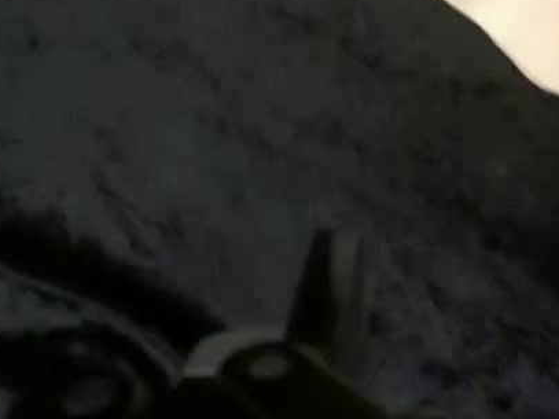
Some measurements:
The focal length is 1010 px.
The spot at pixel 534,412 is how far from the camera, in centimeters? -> Estimated at 32.2cm.
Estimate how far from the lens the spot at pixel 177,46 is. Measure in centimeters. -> Its depth is about 31.4cm.
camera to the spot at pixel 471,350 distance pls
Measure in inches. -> 12.6in.
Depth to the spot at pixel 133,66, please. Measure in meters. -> Its depth is about 0.321m.
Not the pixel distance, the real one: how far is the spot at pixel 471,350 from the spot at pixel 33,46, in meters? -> I'd say 0.168m.
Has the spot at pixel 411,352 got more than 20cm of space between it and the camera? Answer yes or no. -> Yes.
